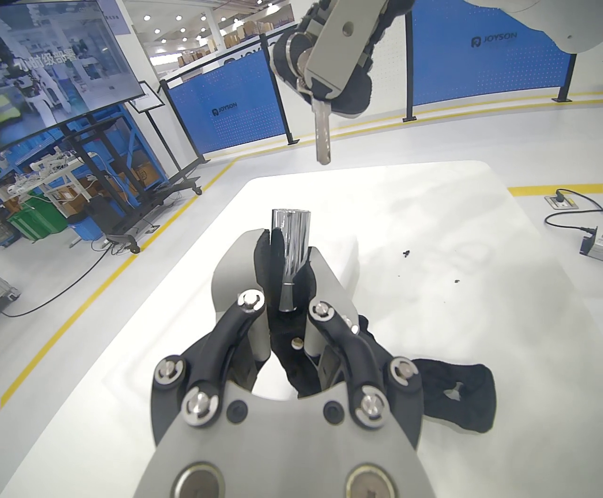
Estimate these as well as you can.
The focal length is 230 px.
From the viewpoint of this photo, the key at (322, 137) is 0.114 m away.
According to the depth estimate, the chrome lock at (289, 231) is 0.115 m from the camera.
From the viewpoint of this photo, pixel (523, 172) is 1.309 m away.
